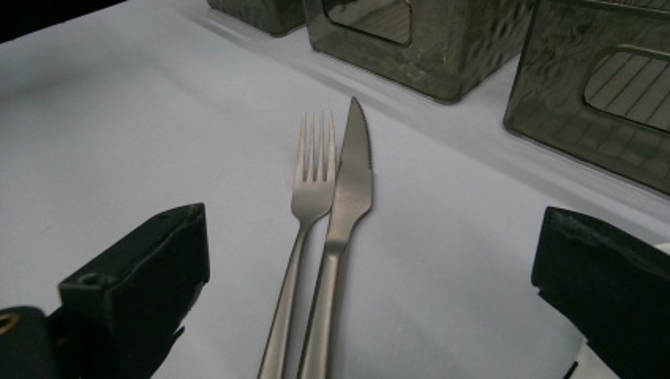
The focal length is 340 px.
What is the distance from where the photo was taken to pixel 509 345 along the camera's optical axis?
127 mm

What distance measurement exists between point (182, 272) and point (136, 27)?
437mm

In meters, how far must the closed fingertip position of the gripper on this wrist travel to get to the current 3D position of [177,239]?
0.059

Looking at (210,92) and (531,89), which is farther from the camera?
(210,92)

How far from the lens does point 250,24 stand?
0.355 m

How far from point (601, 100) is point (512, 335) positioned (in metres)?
0.164

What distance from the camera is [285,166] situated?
208 mm

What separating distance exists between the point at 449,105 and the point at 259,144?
0.414ft

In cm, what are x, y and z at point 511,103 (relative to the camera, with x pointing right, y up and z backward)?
(9.8, 4.8, -19.0)

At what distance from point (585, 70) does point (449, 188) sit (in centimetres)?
7.9

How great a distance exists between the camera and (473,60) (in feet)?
0.691

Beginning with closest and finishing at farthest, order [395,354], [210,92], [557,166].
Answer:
[395,354]
[557,166]
[210,92]

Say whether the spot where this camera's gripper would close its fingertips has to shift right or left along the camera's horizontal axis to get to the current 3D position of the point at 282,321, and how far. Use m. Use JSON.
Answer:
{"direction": "left", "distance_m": 0.031}

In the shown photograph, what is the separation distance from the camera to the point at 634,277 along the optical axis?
0.203 ft

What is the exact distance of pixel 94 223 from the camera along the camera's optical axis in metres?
0.201

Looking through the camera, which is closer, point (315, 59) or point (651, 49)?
point (651, 49)

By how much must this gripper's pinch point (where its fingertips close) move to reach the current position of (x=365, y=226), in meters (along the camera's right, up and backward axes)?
(0.007, -0.012, -0.059)

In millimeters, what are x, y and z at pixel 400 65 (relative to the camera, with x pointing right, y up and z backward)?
(45, 84, -233)

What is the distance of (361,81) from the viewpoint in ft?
0.838

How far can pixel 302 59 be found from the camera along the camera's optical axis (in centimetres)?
29.1

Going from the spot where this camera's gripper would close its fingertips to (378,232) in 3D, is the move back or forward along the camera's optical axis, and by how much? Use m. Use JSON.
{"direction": "forward", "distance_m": 0.055}

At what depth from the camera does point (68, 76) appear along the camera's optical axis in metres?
0.338

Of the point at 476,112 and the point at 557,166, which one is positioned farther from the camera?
the point at 476,112

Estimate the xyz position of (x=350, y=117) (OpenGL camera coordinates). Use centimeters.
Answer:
(1.0, 4.7, -22.7)

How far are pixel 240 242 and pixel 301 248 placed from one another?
0.033m

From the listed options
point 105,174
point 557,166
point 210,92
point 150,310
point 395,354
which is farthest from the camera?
point 210,92

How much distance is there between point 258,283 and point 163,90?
0.706 ft
